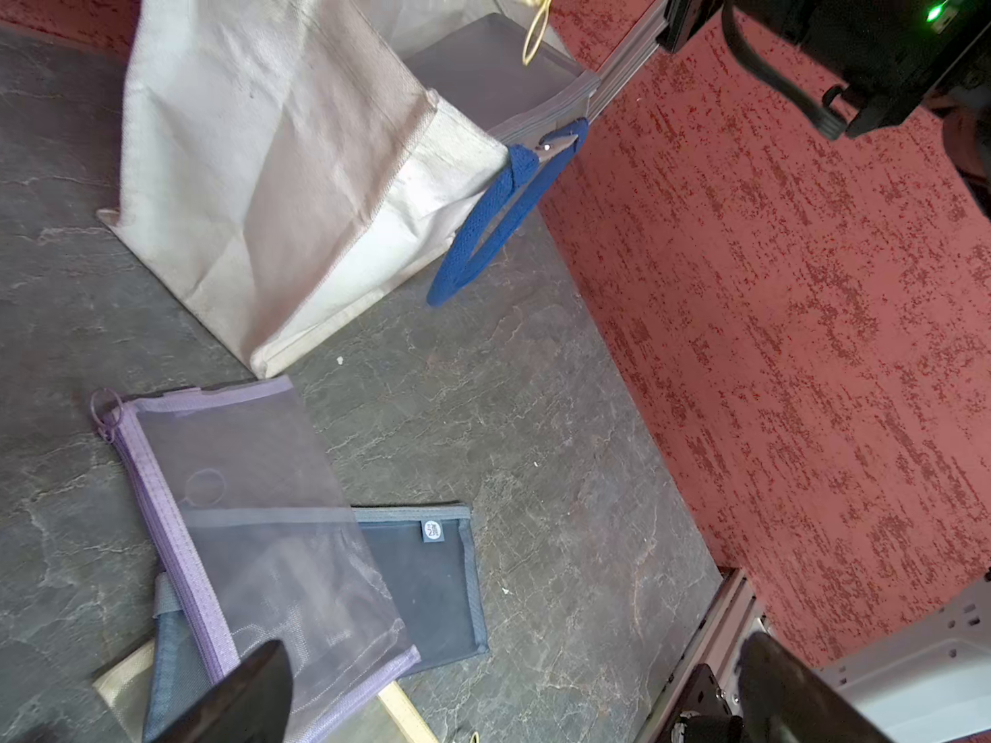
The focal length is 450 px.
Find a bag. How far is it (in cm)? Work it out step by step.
Location: (263, 551)
Opposite edges: (188, 390), (339, 722)
Apparent span = √((339 − 188)² + (722 − 390)²) = 365 px
Actual span ≈ 22.6 cm
Distance from the camera = focal length × actual span ÷ apparent span = 450 × 22.6 ÷ 365 = 27.9 cm
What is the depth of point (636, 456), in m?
0.659
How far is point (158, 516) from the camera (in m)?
0.262
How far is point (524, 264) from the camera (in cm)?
66.6
